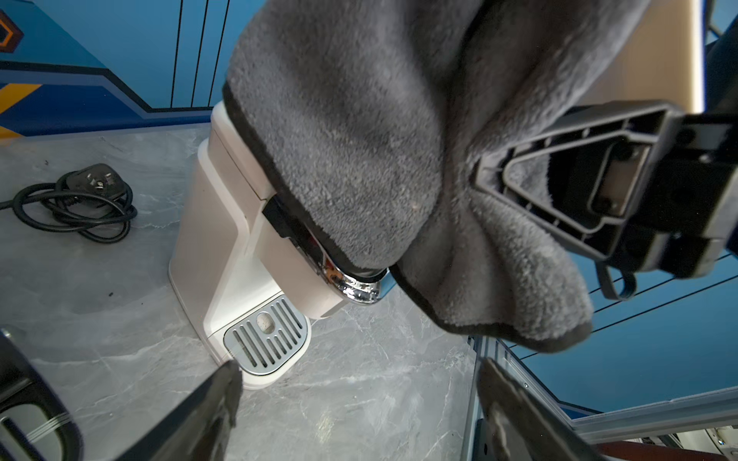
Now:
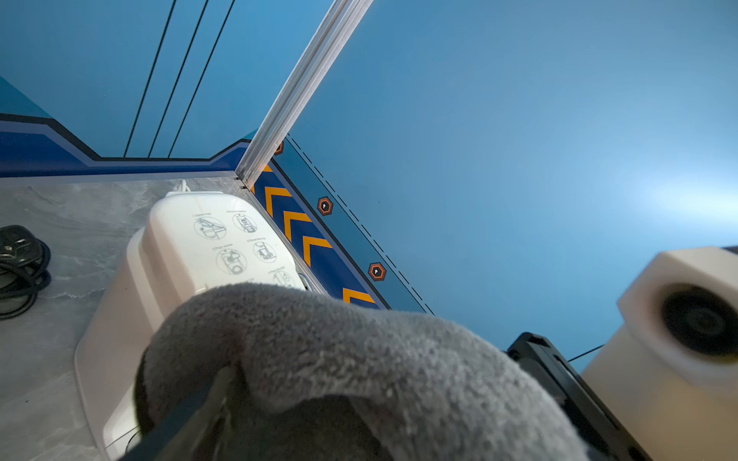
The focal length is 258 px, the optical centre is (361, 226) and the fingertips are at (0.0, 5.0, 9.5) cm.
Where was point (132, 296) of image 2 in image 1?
[209, 194]
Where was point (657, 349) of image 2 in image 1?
out of view
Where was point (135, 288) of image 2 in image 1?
[211, 186]
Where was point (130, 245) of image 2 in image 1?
[199, 153]
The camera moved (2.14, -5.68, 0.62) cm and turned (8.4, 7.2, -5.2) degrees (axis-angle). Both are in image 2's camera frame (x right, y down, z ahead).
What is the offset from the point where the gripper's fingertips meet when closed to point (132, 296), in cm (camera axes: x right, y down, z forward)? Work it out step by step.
Same point in image 1: (209, 194)
Lens distortion: small, but non-square pixels can throw off triangulation
Estimated depth ≈ 19.8 cm
Right of the camera ≈ -17.6 cm
Down from the camera ≈ 5.0 cm
Offset = (right, down, depth) − fingertips = (-17.6, 5.0, 19.8) − (0.0, 5.0, 9.5) = (-17.6, 0.0, 10.3) cm
Between the fingers? no
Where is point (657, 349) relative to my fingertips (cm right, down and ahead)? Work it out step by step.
Same point in image 1: out of view, so can't triangulate
Estimated depth ≈ 8.8 cm
Right of the camera ≈ 10.1 cm
Down from the camera ≈ 3.9 cm
Offset = (right, down, depth) − fingertips = (10.1, 3.9, 8.8) − (0.0, 5.0, 9.5) = (10.1, -1.1, -0.7) cm
Between the fingers? no
